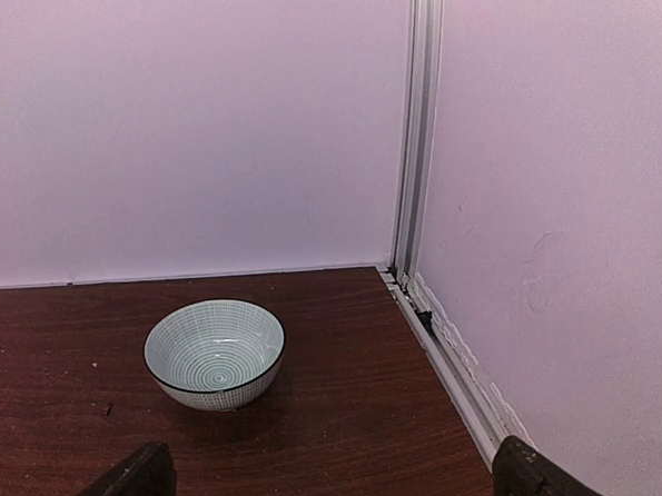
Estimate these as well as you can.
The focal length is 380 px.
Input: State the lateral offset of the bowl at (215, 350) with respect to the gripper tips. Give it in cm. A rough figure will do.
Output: Left 10 centimeters
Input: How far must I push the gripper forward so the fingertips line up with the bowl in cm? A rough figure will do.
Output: Approx. 19 centimeters
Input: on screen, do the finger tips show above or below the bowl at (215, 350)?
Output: Below
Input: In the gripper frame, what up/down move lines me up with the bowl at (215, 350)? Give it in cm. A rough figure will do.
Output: Down 11 centimeters
